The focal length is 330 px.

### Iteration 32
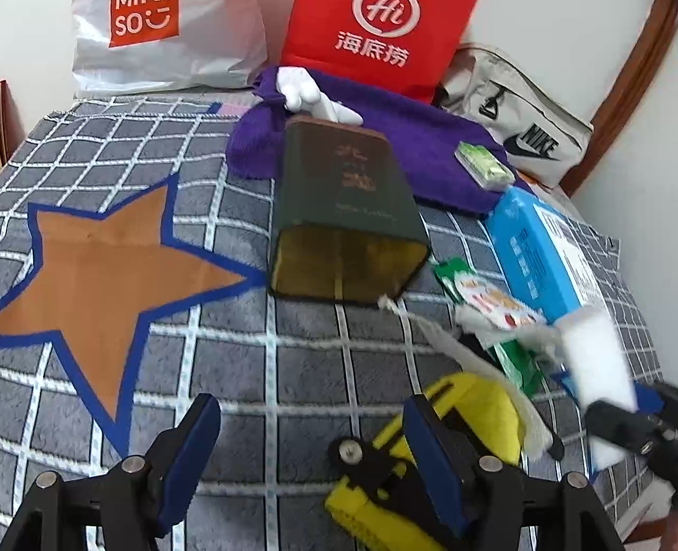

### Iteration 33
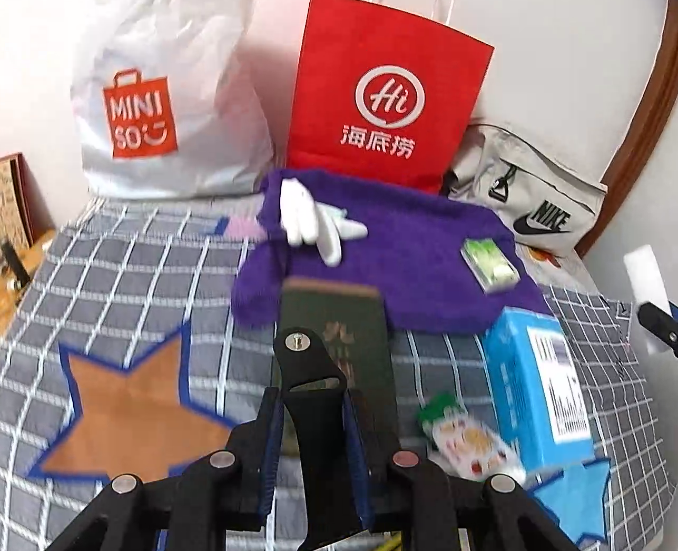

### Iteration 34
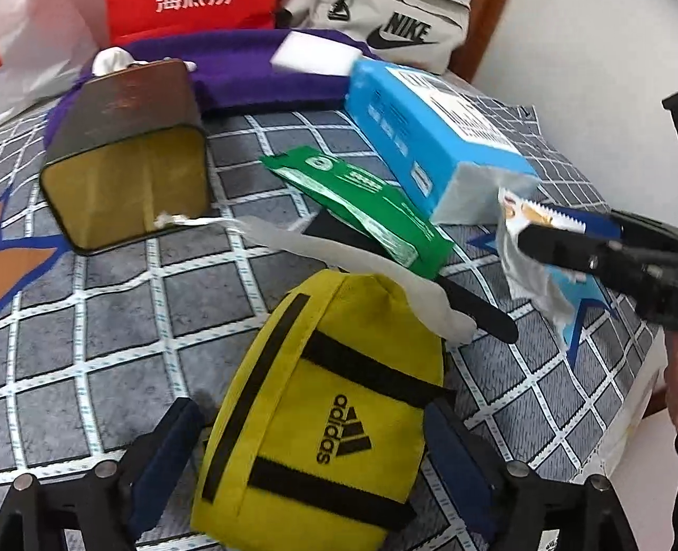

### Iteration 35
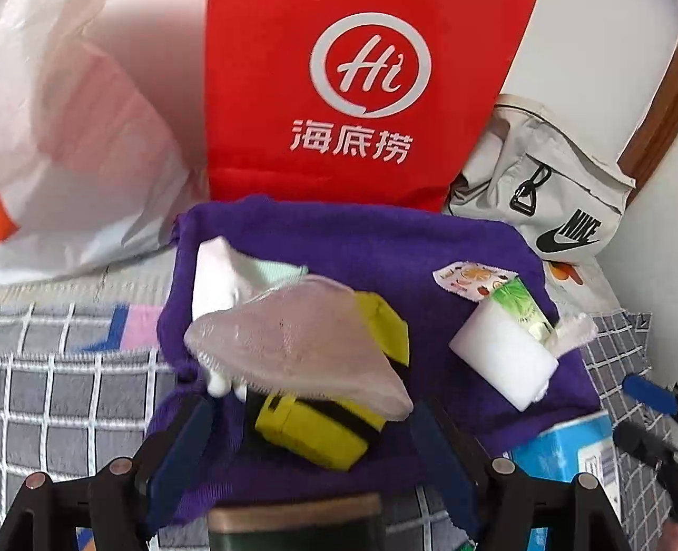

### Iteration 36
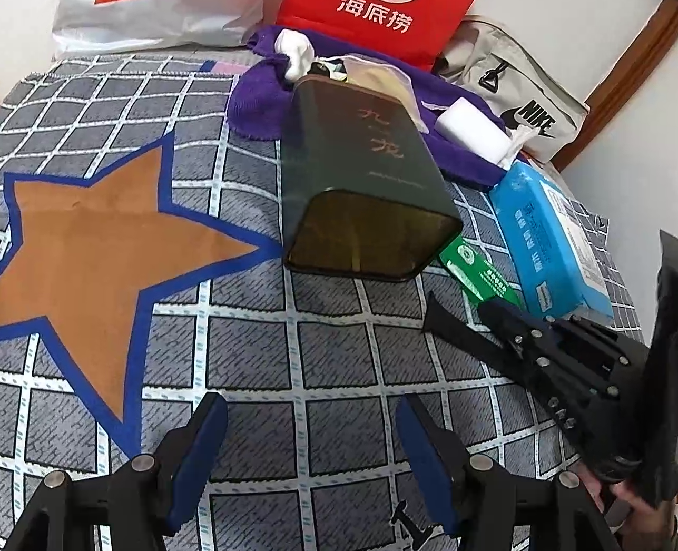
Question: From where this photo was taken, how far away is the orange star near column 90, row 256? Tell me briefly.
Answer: That's 12.7 cm.

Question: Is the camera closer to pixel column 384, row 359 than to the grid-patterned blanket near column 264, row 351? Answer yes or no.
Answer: no

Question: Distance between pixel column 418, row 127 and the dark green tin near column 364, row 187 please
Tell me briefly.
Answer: Close to 17.2 cm.

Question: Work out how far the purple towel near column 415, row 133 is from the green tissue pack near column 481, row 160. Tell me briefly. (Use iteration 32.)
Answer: Approximately 9.6 cm.

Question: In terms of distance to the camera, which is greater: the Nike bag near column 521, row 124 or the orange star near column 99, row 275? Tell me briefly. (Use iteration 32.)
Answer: The Nike bag, I'd say.

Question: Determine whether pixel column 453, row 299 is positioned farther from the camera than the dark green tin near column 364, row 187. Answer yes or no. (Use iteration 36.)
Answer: yes

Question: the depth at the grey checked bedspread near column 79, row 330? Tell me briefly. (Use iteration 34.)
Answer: 10.8 cm from the camera.

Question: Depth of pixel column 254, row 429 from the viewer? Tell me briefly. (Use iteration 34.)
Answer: 8.8 cm, roughly.

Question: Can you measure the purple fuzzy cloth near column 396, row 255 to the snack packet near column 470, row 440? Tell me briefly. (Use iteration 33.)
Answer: They're about 22.4 cm apart.

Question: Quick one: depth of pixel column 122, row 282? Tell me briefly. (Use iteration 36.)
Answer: Maybe 12.8 cm.

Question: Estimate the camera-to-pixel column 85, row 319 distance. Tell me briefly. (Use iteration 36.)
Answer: Approximately 11.2 cm.

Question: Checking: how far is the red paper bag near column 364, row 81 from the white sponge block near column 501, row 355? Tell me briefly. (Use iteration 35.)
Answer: Approximately 21.8 cm.

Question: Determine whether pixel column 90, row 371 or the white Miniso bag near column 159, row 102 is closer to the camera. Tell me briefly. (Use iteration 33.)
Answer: Closer: pixel column 90, row 371

